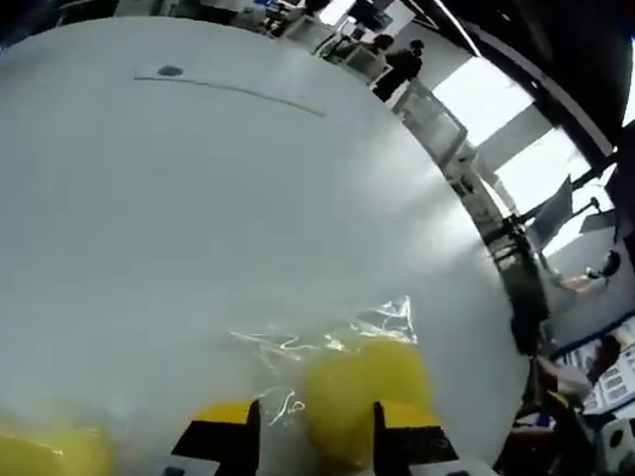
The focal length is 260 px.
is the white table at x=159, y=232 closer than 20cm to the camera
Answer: Yes.
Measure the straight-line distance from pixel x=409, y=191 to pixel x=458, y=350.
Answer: 24.1cm.
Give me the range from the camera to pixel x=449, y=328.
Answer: 24.8cm.
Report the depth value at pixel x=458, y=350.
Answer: 23.7cm.
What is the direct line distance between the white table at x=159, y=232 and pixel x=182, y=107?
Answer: 14.4cm.
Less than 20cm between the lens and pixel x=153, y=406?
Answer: Yes.
